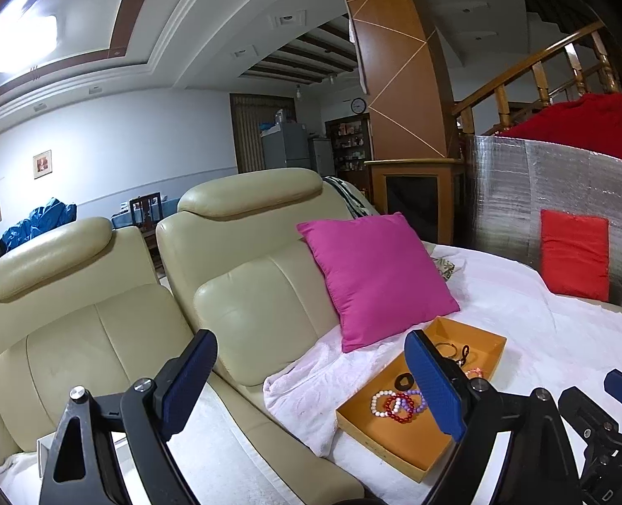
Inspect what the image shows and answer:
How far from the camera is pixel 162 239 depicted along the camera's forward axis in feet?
2.13

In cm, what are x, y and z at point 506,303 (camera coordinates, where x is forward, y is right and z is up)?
(63.8, 64.0, -15.8)

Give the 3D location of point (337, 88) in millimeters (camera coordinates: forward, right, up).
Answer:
(4516, 557, 3443)

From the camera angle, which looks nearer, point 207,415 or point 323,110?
point 207,415

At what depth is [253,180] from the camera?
75.6 centimetres

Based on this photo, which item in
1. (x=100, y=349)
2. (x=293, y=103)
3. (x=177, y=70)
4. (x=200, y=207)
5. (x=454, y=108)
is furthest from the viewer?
(x=293, y=103)

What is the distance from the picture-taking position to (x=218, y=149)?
3836mm

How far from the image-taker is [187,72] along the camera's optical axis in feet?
8.67

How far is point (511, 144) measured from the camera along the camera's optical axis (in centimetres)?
82.3

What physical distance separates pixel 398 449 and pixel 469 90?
197.62 inches

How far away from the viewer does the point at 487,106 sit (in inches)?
114.47

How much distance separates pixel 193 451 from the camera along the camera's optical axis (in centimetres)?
33.2

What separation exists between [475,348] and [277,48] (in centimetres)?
375.4

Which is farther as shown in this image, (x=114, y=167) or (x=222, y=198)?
(x=114, y=167)

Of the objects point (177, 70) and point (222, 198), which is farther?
point (177, 70)

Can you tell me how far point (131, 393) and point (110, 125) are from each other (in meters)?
4.19

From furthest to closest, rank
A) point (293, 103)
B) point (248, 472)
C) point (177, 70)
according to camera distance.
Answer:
1. point (293, 103)
2. point (177, 70)
3. point (248, 472)

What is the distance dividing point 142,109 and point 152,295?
379.4 centimetres

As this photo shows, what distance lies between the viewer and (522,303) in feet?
1.96

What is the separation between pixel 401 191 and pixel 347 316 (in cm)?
78.6

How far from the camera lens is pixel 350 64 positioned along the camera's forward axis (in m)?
3.49

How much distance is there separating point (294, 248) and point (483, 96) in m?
1.21

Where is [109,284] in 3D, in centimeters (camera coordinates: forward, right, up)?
(54.3, -56.2, -8.1)
